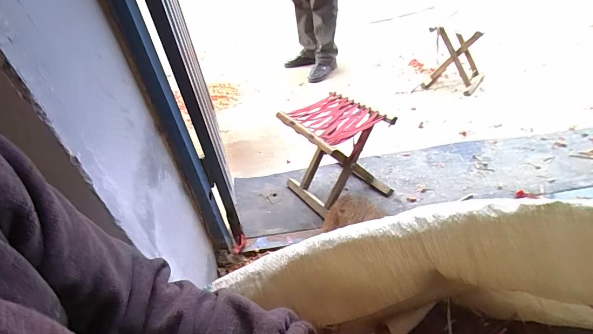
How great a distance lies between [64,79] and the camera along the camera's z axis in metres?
0.421

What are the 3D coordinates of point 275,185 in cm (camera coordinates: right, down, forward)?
(-7.5, 6.7, 122.4)

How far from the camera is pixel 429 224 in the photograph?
1.036 ft

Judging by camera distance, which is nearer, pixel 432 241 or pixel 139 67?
pixel 432 241

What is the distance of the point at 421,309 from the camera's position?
0.378m

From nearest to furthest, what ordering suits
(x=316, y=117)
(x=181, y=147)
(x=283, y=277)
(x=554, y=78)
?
(x=283, y=277), (x=181, y=147), (x=316, y=117), (x=554, y=78)

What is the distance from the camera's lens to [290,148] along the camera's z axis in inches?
57.15

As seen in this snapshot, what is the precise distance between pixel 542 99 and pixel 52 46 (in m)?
1.832

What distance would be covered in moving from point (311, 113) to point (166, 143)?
0.477 m

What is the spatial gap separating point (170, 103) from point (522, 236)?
2.114 feet

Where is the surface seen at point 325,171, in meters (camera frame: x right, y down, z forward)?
(0.110, 0.017, 1.280)

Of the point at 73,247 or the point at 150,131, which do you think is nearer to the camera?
the point at 73,247

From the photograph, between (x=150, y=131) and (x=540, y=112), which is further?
(x=540, y=112)

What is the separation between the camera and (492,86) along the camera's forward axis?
172.2cm

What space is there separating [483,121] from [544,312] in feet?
4.286

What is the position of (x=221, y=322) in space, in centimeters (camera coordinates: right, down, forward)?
(-6.9, 14.2, 31.3)

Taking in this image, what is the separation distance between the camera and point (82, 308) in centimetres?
24.5

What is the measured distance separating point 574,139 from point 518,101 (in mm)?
351

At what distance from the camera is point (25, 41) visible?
1.236 feet

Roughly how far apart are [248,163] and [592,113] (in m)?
1.445

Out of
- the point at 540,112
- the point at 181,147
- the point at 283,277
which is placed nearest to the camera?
the point at 283,277

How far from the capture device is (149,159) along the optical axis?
2.095ft

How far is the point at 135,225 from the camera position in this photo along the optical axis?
0.554 metres
